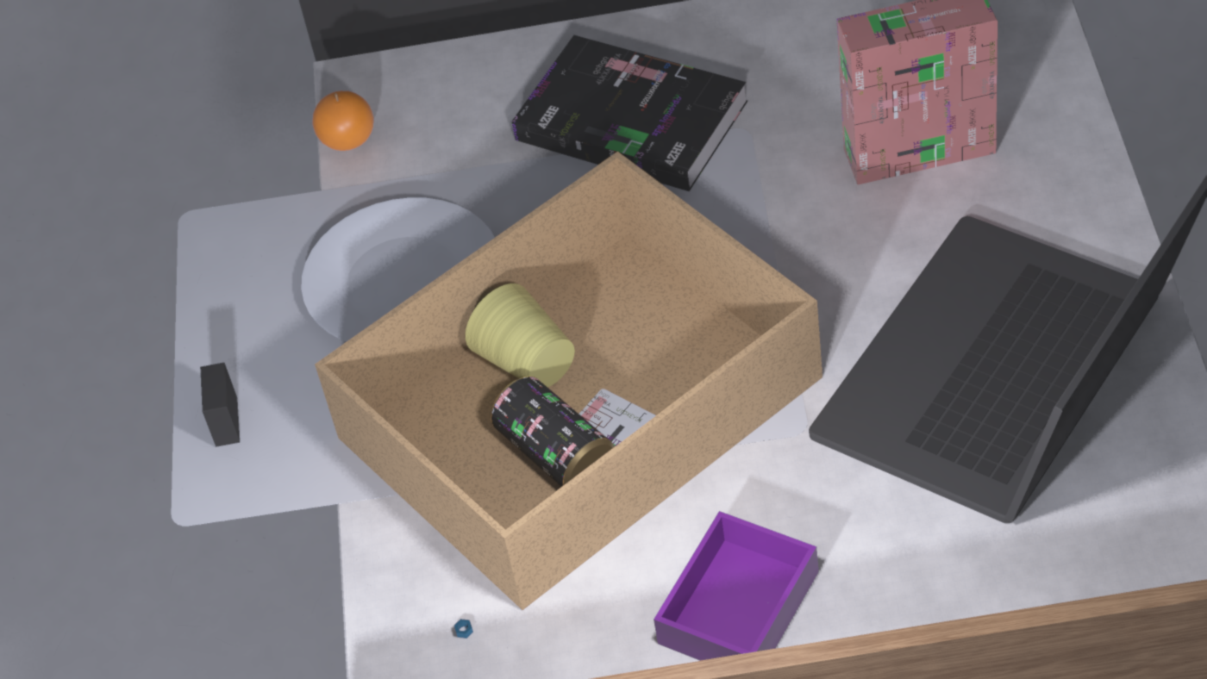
What is the distance between the camera and the tray at <736, 591>? A rough figure will do. Write numbers in words.

eight feet

how far away is the spot at pixel <973, 203> from the camera in this shot
A rough figure will do. Write numbers in words.

nine feet

At what distance from the camera does the spot at pixel <103, 674> appear? A rough figure will do. Write numbers in words.

eleven feet

How far is the laptop at <991, 363> from me, looking through this camera? A rough figure will do. Write numbers in words.

eight feet

